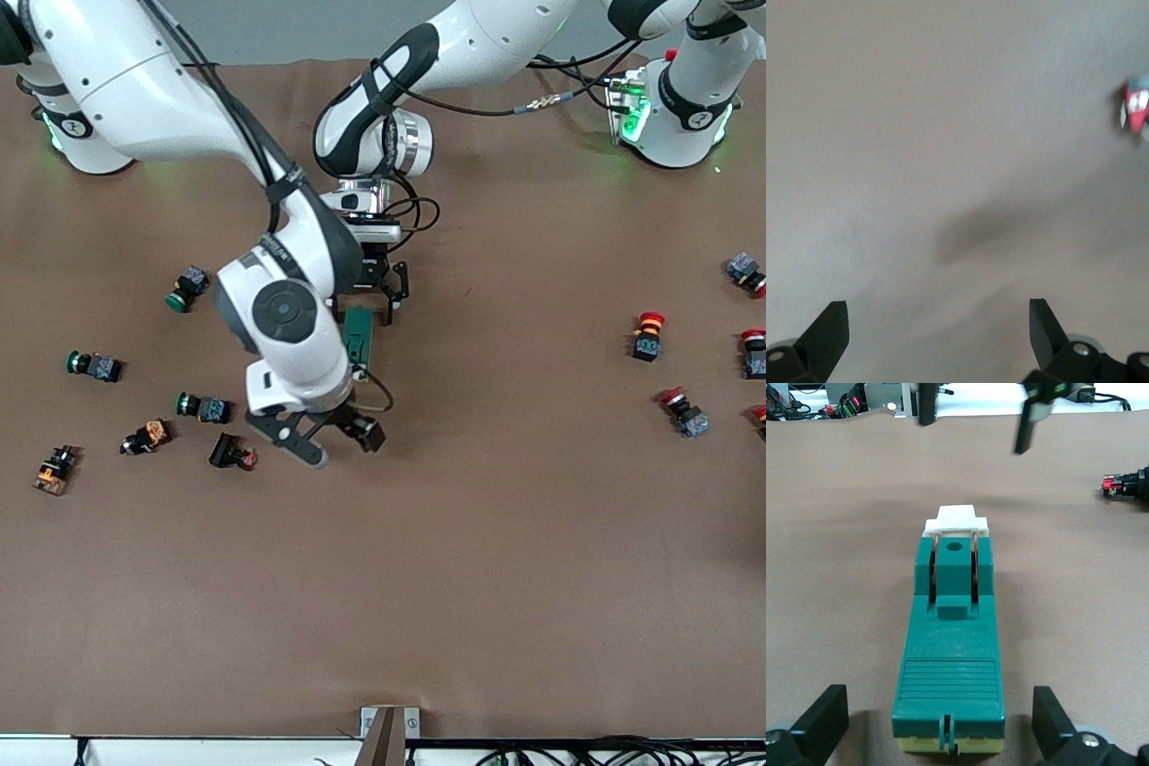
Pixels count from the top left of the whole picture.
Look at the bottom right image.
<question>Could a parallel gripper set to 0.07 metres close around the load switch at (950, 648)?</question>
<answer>Yes.</answer>
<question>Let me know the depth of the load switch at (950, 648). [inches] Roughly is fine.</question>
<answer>~6 inches.</answer>
